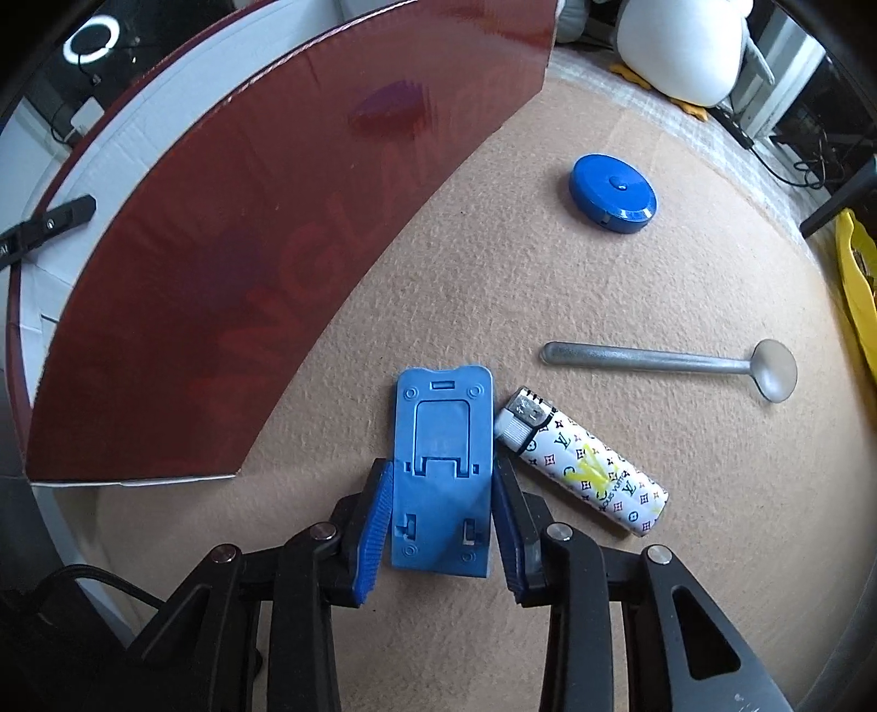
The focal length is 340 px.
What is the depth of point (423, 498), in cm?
11.0
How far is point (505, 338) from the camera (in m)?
0.14
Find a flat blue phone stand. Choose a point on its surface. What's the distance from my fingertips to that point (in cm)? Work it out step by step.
Where the fingertips would meet: at (442, 473), depth ≈ 12.9 cm
Flat blue phone stand: at (441, 455), depth ≈ 11.4 cm
Ahead = object depth − fingertip depth = 11.4 − 12.9 = -1.5 cm
Right of the fingertips ≈ -0.1 cm
Down from the fingertips ≈ -1.1 cm
Distance = √(ahead² + right² + down²) = √((-1.5)² + (-0.1)² + (-1.1)²) = 1.9 cm
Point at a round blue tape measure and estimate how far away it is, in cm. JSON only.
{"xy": [613, 192], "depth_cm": 13.5}
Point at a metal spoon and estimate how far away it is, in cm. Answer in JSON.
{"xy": [668, 363], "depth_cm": 12.8}
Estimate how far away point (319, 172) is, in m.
0.08
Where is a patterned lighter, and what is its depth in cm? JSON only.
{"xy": [586, 469], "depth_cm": 11.4}
